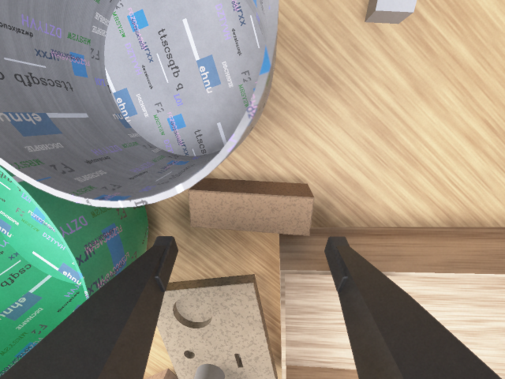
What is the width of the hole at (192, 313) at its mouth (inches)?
1.4 inches
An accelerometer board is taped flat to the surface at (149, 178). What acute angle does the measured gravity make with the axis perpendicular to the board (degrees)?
89°
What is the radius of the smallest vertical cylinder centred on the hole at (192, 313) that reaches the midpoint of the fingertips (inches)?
4.5 inches
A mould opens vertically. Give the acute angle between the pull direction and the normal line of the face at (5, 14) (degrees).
89°
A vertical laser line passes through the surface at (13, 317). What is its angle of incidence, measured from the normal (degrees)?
82°
